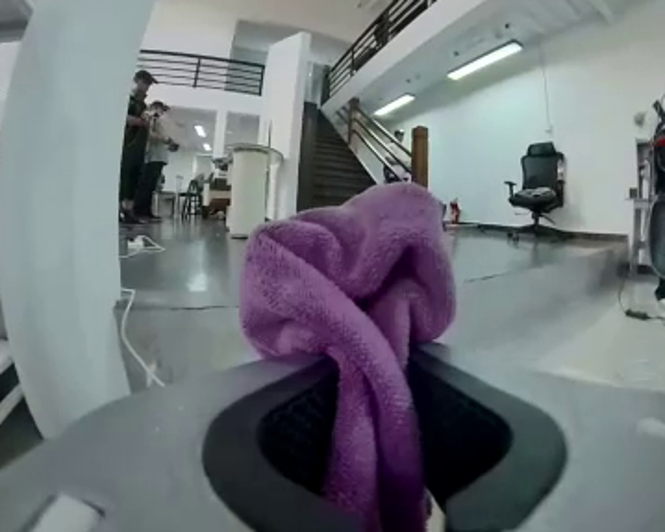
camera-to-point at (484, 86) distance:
3.13 m.
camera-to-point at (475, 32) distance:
2.35 m.
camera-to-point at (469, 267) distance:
1.33 m.
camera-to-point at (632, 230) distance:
1.76 m.
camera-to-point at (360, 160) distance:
4.45 m.
